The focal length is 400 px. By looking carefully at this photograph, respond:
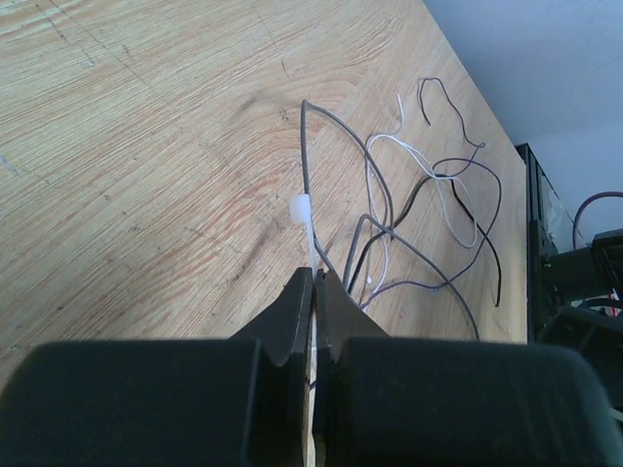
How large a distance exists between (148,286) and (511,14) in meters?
0.69

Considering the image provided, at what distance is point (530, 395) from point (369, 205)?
0.907ft

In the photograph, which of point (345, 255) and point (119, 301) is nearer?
point (119, 301)

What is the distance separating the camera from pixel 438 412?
0.03 meters

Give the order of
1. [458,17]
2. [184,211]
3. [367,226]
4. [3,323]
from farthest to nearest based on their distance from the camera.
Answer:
1. [458,17]
2. [367,226]
3. [184,211]
4. [3,323]

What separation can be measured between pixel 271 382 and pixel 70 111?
6.75 inches

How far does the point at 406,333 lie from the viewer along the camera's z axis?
283 millimetres

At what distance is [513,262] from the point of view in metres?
0.49

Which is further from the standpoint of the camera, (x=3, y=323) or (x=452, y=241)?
(x=452, y=241)

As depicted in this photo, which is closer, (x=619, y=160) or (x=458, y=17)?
(x=458, y=17)

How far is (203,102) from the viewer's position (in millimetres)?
222

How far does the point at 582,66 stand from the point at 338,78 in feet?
1.71

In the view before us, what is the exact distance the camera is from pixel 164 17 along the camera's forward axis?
0.22m

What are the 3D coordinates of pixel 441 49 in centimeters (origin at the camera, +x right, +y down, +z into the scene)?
(18.3, -26.0, 56.2)

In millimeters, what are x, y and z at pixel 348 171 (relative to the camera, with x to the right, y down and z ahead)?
(28, -46, 300)

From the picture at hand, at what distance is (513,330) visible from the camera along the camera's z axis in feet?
1.38

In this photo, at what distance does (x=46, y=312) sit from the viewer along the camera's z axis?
0.14 m

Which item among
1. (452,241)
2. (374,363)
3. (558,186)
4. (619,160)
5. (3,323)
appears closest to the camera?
(374,363)

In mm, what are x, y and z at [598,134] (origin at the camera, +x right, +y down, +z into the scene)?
(500, -172, 688)

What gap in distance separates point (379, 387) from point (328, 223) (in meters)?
0.23

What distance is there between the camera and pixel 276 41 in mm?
290

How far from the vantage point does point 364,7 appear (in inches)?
16.66

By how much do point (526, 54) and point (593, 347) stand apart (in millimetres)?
568
